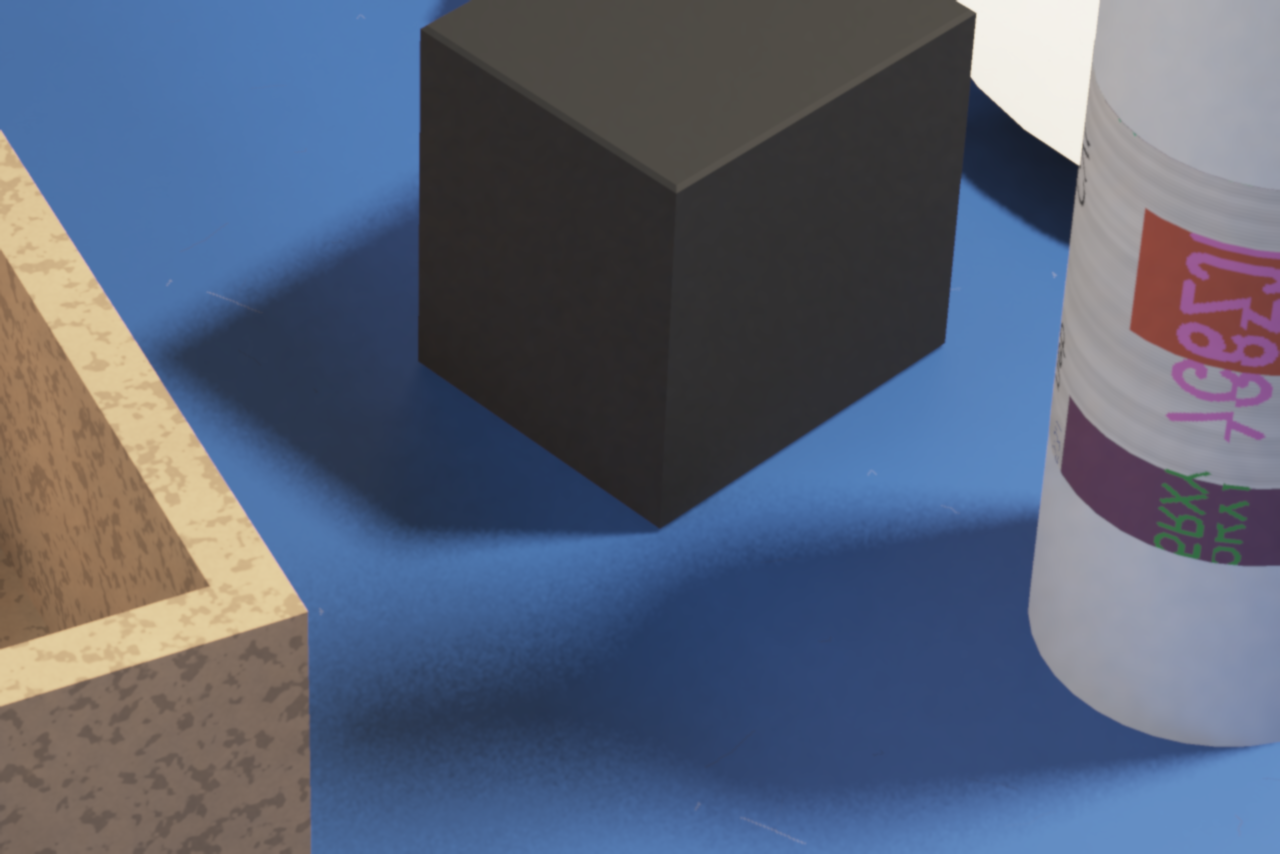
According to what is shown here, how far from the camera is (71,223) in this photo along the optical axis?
89.9 centimetres

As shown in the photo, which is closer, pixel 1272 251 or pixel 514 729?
pixel 1272 251

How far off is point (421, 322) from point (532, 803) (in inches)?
4.31

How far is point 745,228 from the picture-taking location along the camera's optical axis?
2.669ft

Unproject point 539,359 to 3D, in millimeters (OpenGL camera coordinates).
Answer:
(-17, 12, -844)

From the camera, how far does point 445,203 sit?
2.765ft

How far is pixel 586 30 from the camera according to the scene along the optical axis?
2.704 ft

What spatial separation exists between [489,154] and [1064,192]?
0.449ft

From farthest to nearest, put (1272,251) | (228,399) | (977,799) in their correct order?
1. (228,399)
2. (977,799)
3. (1272,251)

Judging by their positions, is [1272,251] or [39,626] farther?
[39,626]

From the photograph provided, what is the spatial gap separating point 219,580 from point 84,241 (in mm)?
189

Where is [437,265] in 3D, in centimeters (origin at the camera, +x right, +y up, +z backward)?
(-3.5, 2.8, -85.3)

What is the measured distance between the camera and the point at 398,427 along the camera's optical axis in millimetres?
860

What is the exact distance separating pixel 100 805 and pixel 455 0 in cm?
27.5

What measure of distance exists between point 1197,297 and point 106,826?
18.2cm

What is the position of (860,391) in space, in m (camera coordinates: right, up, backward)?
(0.039, 0.006, -0.867)

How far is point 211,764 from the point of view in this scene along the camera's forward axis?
0.725 meters

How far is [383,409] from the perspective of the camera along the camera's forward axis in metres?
0.863

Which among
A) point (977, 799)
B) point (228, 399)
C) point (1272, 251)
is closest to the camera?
point (1272, 251)

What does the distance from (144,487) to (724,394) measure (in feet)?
0.436

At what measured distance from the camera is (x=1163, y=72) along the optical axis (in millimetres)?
729

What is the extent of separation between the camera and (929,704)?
2.664 ft
